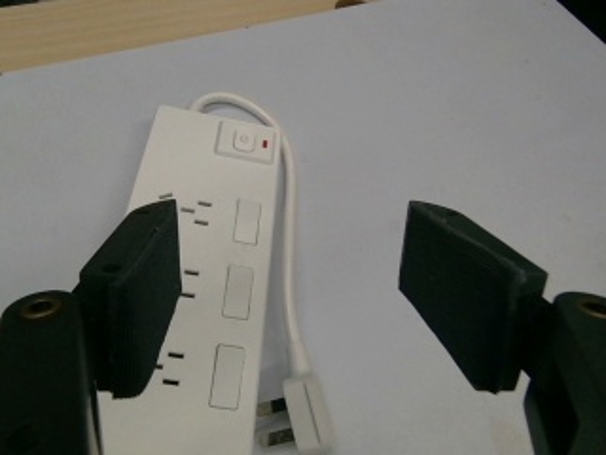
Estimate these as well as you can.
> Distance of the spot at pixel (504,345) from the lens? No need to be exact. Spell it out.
Seventy-nine millimetres.
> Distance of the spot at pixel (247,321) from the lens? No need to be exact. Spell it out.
Two hundred fifteen millimetres.
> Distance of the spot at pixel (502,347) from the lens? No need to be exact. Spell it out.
Seventy-nine millimetres.
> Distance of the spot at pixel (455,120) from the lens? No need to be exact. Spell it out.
Three hundred sixty-eight millimetres.
